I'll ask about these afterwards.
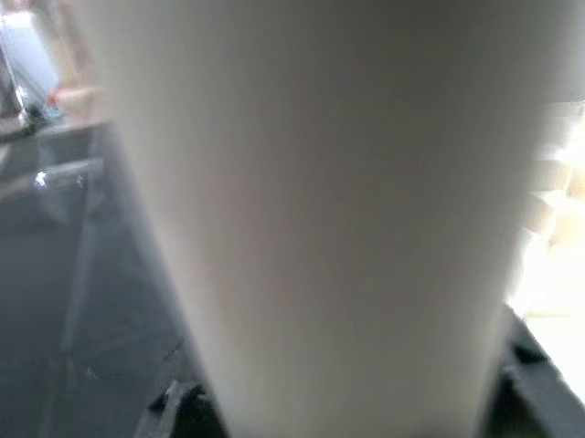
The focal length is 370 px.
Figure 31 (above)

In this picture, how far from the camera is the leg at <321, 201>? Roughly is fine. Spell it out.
Five centimetres.
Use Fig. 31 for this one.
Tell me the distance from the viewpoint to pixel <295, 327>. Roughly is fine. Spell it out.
Five centimetres.
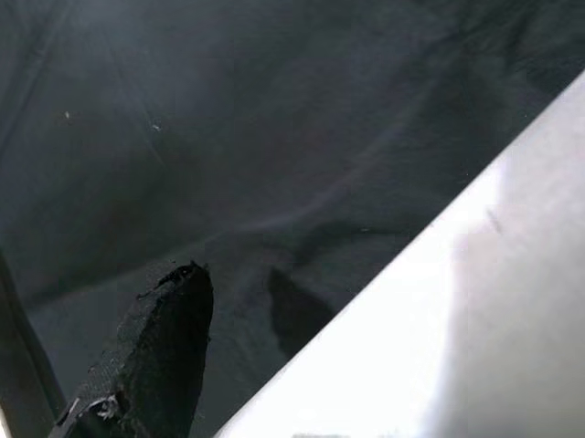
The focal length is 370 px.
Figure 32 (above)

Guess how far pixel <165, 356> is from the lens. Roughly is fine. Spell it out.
Seven centimetres.
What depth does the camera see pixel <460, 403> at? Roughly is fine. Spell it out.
Eight centimetres.
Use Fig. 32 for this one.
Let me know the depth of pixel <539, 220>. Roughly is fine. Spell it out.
Nine centimetres.
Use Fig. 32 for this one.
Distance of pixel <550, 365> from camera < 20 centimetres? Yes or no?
Yes.
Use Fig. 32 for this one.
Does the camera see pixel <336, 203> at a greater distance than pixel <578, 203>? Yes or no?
Yes.
